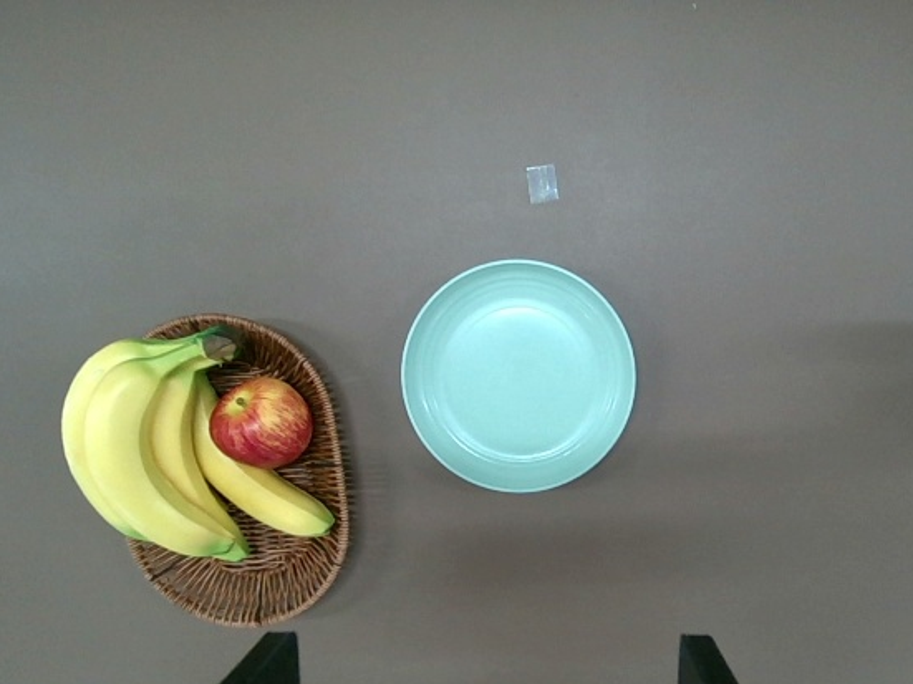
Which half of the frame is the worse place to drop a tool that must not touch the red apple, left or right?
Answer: left
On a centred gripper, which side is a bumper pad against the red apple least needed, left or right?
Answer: right
